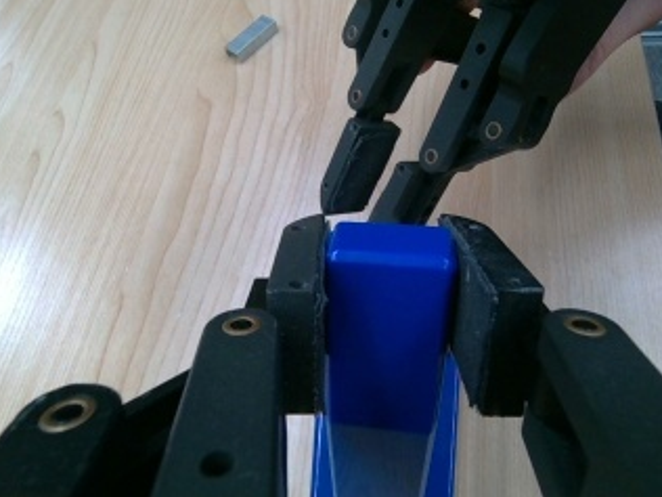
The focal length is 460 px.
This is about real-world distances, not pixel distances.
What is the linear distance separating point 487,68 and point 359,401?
9.6 cm

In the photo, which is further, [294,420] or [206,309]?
[206,309]

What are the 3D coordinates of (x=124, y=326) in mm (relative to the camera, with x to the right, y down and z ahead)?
(-100, 37, 220)

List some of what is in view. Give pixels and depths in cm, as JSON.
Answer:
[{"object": "raised blue lid", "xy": [386, 311], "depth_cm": 7.7}]

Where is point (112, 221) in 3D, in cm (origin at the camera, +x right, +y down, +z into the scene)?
(-12.0, -1.5, 25.0)

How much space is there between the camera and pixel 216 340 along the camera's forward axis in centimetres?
6.8

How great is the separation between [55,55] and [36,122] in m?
0.062

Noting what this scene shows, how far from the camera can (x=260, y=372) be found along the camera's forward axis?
0.062 metres

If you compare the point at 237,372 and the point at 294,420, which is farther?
the point at 294,420

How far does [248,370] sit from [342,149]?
0.125 metres

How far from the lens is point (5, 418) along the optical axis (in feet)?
0.686

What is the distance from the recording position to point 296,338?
7.3 centimetres

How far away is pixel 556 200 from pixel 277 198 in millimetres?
137

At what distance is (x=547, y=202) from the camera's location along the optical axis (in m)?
0.214

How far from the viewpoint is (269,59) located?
287mm

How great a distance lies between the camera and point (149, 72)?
0.984 feet

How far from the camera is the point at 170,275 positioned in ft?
0.750

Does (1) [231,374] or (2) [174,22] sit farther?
(2) [174,22]
